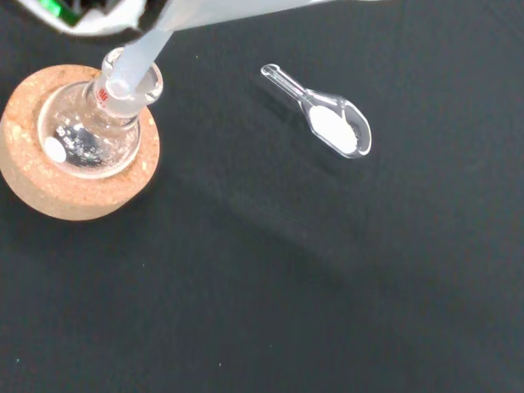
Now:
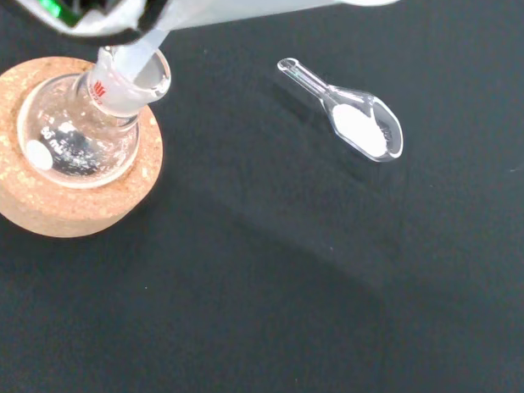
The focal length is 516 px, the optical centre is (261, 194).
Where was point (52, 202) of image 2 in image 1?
[67, 191]
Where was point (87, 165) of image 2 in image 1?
[97, 159]
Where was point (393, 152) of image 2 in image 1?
[361, 150]
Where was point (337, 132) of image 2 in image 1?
[313, 131]
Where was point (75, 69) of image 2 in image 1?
[85, 75]
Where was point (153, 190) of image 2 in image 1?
[151, 181]
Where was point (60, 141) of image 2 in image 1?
[73, 139]
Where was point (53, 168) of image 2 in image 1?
[67, 161]
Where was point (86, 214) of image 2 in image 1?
[96, 201]
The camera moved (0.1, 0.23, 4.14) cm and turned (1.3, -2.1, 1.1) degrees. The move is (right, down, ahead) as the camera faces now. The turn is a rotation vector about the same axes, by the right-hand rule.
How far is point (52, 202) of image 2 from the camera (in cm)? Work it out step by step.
Match in image 1: (67, 191)
Lens distortion: small
Without the rotation = (67, 191) rotated by (-1.3, 2.1, -1.1) degrees = (88, 206)
Parallax in x = 88 - 52 = 36 px
Pixels from centre = 88 - 261 = -173 px
Depth = (focal length · move right - pixels from centre · move ahead) / parallax = (516 · 0.1 - (-173) · 4.14) / 36 = (51.6 - (-716.22)) / 36 = 767.82 / 36 = 21.3 cm
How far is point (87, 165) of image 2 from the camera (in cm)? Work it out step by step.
Match in image 1: (97, 159)
Lens distortion: small
Without the rotation = (97, 159) rotated by (-1.3, 2.1, -1.1) degrees = (117, 174)
Parallax in x = 117 - 87 = 30 px
Pixels from centre = 117 - 261 = -144 px
Depth = (focal length · move right - pixels from centre · move ahead) / parallax = (516 · 0.1 - (-144) · 4.14) / 30 = (51.6 - (-596.16)) / 30 = 647.76 / 30 = 21.6 cm
